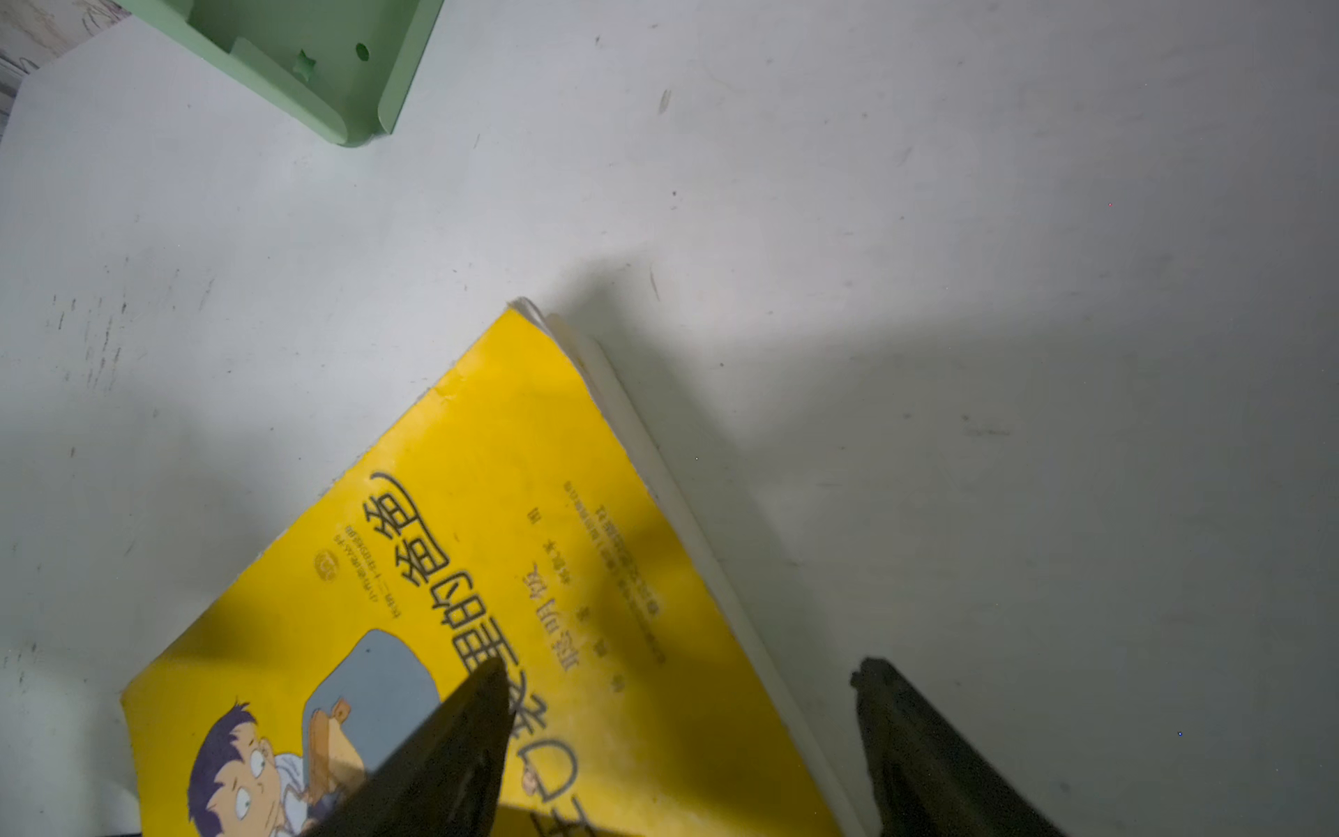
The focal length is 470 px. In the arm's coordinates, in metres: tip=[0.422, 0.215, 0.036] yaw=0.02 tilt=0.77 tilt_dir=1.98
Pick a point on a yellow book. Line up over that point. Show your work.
Yellow book: pixel (504, 536)
Going straight down, the gripper lands at: (692, 671)
Error right in the picture ≈ -0.050 m
Error up in the picture ≈ 0.027 m
Picture right, in the arm's axes = (cos(yaw), sin(yaw)) = (cos(0.02), sin(0.02)) = (1.000, 0.020)
Picture up, in the arm's axes = (-sin(yaw), cos(yaw)) = (-0.020, 1.000)
Move = error right × picture right + error up × picture up = -0.050 × (1.000, 0.020) + 0.027 × (-0.020, 1.000) = (-0.051, 0.026) m
Target = tip + move = (0.422, 0.215) + (-0.051, 0.026) = (0.371, 0.241) m
Length of the move = √((-0.051)² + 0.026²) = 0.057 m
Lined up before moving (within 0.02 m)? 0.057 ≥ 0.02, so no
